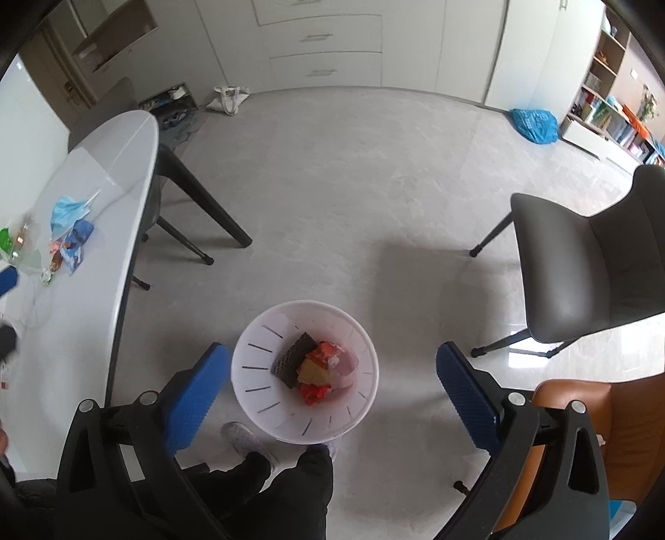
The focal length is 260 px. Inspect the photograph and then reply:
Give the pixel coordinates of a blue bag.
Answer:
[533,125]

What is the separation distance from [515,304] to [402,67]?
5.344 feet

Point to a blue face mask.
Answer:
[69, 210]

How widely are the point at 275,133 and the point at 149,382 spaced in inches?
61.69

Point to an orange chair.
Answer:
[631, 433]

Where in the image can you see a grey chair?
(582, 266)

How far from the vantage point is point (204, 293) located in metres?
1.039

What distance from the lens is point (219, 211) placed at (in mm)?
833

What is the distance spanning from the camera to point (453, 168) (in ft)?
3.857

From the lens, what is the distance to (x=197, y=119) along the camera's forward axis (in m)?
1.644

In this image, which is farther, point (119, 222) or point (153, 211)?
point (153, 211)

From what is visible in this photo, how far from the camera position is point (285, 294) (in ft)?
3.295

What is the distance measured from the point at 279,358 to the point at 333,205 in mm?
792

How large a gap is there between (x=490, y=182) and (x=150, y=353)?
1.943m

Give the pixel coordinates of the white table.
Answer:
(96, 256)

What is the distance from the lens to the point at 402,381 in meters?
0.838

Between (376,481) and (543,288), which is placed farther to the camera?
(376,481)

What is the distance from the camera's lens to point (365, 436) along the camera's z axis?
775 millimetres

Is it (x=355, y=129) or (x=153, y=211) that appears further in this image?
(x=355, y=129)

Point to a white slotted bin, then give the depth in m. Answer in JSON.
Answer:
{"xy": [249, 373], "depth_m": 0.442}

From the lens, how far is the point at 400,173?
1.184 meters

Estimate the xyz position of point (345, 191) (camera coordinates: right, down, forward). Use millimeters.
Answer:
(65, -391, 1166)

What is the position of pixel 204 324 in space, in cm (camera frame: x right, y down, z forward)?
(-54.6, 21.4, 98.4)
